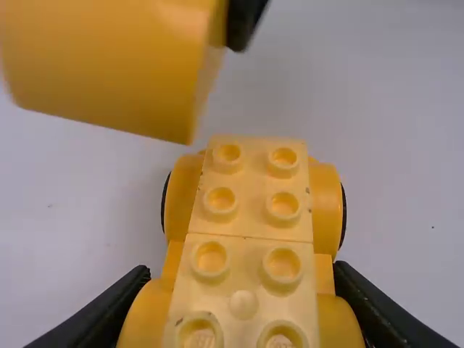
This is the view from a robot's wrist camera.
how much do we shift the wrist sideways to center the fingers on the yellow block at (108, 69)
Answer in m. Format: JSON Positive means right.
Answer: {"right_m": -0.021}
